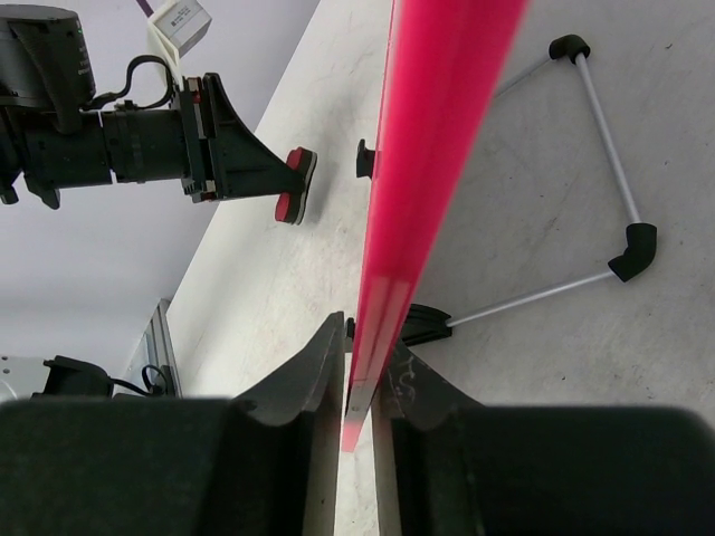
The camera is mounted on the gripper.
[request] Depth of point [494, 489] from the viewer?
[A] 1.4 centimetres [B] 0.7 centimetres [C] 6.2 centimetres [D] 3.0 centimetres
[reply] D
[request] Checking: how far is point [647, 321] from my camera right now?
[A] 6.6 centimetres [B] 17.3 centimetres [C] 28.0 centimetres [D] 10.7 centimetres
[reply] B
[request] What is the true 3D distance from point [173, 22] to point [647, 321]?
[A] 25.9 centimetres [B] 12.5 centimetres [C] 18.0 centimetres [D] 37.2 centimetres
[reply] D
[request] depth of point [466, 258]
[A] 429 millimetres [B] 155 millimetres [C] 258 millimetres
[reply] C
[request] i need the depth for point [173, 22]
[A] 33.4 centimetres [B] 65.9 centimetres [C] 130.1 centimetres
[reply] A
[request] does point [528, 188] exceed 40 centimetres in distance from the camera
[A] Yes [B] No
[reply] B
